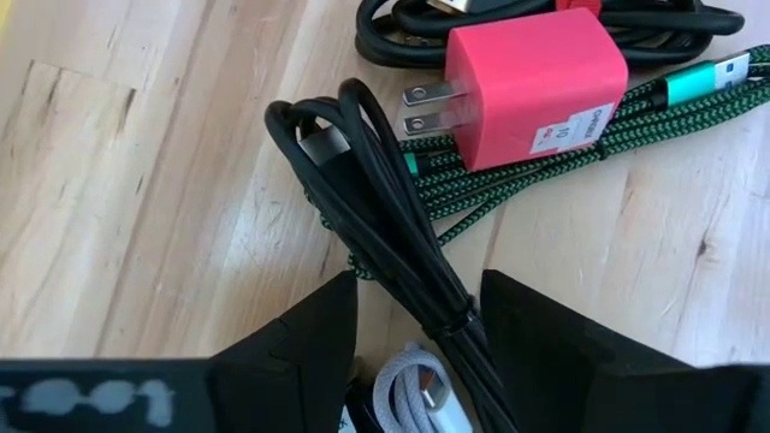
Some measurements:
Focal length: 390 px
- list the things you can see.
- black cables, a green and black braided cable, a coiled grey cable, a pinkish-red charger, a wooden surface, gripper fingers
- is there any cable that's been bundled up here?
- yes, there are bundled cables on the table.
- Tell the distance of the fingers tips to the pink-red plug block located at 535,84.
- About 0.061 meters straight-line.
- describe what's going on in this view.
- a dark gripper is reaching over a light wooden surface, with a tied black cable running between its fingers. a pinkish-red wall charger sits nearby on a green and black braided cable, with another black cable behind it. a coiled grey cable is partly visible at the bottom.
